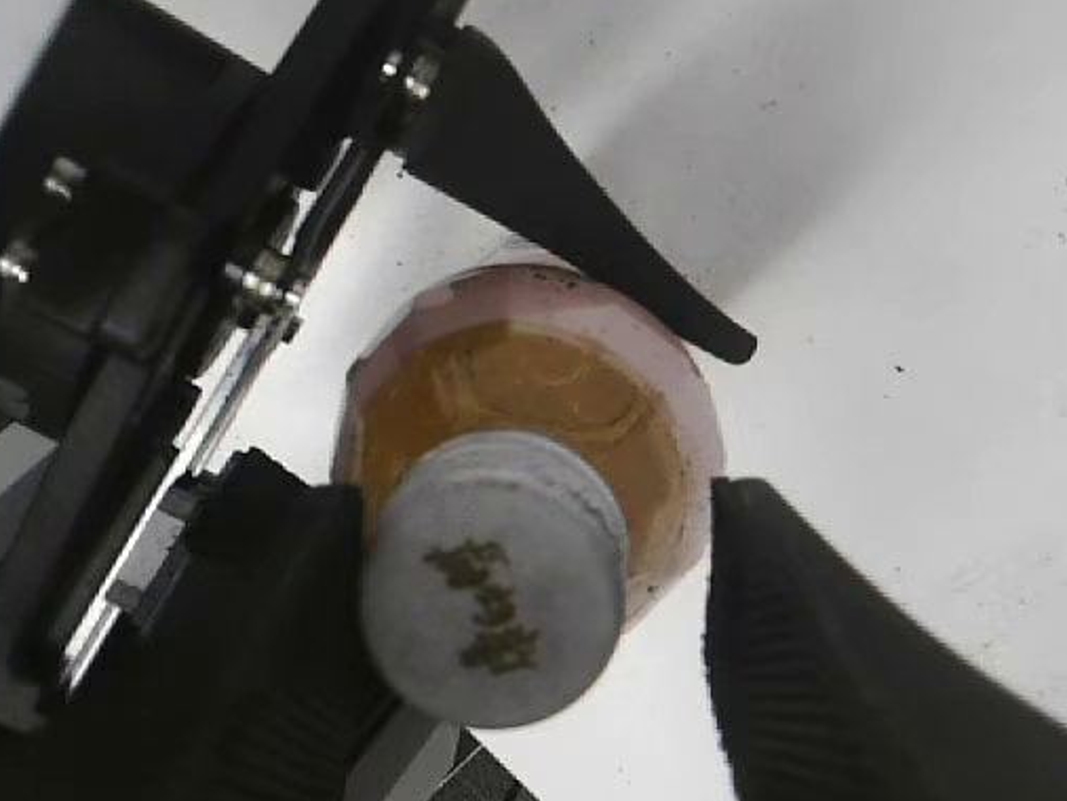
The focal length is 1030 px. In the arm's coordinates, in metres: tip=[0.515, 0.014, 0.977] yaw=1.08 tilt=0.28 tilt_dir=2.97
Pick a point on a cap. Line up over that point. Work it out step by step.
Cap: at (492, 582)
Spot straight below the gripper: (541, 561)
Offset right in the image ≈ -0.004 m
Offset up in the image ≈ 0.003 m
Image right, in the arm's axes = (cos(yaw), sin(yaw)) = (cos(1.08), sin(1.08)) = (0.471, 0.882)
Image up, in the arm's axes = (-sin(yaw), cos(yaw)) = (-0.882, 0.471)
Move = offset right × image right + offset up × image up = -0.004 × (0.471, 0.882) + 0.003 × (-0.882, 0.471) = (-0.005, -0.002) m
New position = tip + move = (0.515, 0.014) + (-0.005, -0.002) = (0.510, 0.012) m
Distance to move = √((-0.005)² + (-0.002)²) = 0.005 m
Already lined up (within 0.02 m)? 0.005 < 0.02, so yes
